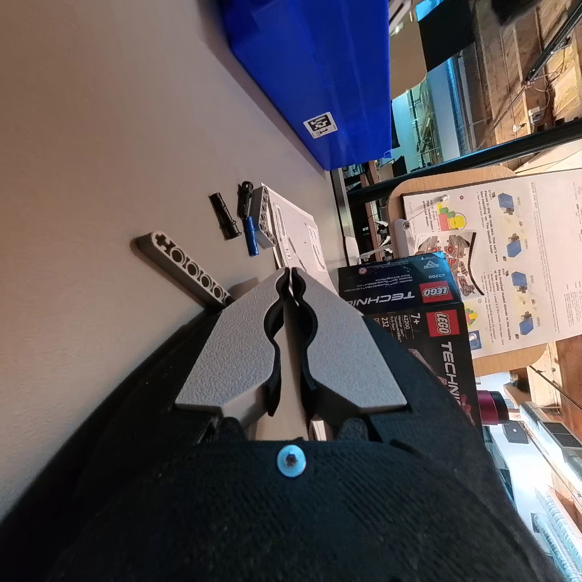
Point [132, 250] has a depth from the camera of 84 mm.
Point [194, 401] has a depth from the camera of 64 mm.
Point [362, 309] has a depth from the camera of 313 mm.
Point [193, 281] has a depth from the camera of 97 mm.
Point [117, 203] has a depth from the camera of 82 mm.
